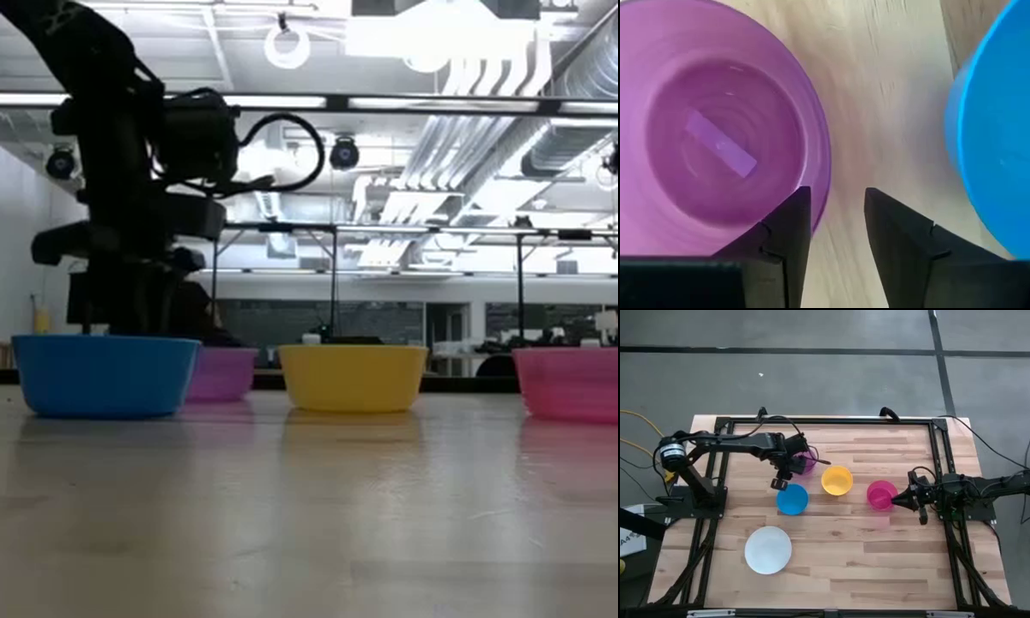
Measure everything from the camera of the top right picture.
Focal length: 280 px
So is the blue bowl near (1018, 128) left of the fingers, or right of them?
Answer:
Right.
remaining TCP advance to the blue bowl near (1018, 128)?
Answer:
3.4 cm.
